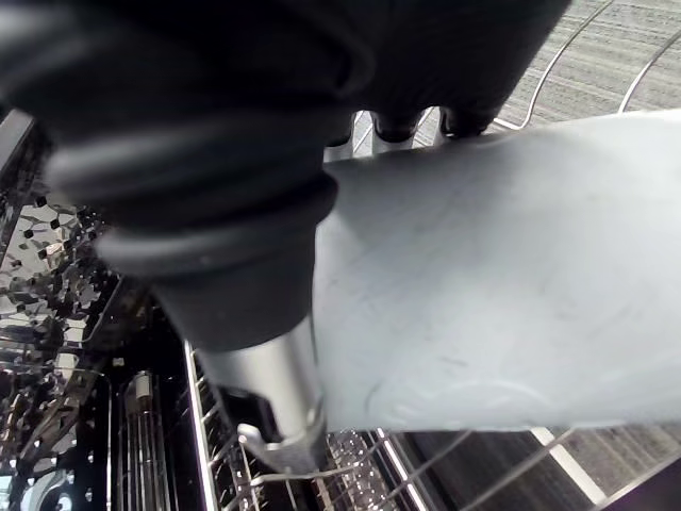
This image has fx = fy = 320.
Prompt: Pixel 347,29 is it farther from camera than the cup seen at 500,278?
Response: no

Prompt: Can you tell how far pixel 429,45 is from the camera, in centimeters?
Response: 5.8 cm

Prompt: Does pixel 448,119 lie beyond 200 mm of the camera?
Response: no

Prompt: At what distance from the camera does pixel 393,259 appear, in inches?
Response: 3.1 in

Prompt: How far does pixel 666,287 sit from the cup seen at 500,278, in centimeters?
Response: 3.1 cm

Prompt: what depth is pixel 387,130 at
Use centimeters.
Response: 10.7 cm

